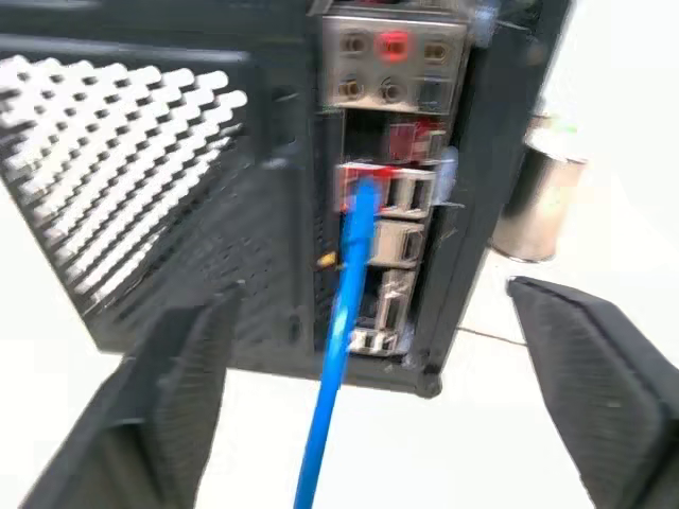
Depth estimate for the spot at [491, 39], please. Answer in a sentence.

The range from the camera to the spot at [491, 39] is 11.3 centimeters.

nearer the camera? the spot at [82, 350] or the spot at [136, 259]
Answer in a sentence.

Looking at the spot at [82, 350] and the spot at [136, 259], the camera sits closer to the spot at [136, 259].

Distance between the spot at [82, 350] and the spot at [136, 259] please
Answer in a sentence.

distance from the spot at [82, 350] to the spot at [136, 259] is roughly 9.0 centimeters

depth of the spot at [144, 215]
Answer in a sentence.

The spot at [144, 215] has a depth from the camera of 15.8 centimeters.

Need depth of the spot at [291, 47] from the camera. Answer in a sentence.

By my estimate, the spot at [291, 47] is 11.8 centimeters from the camera.

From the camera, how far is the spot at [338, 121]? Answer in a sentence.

The estimated depth of the spot at [338, 121] from the camera is 13.1 centimeters.

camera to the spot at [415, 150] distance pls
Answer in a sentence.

The spot at [415, 150] appears at a camera distance of 13.5 centimeters.

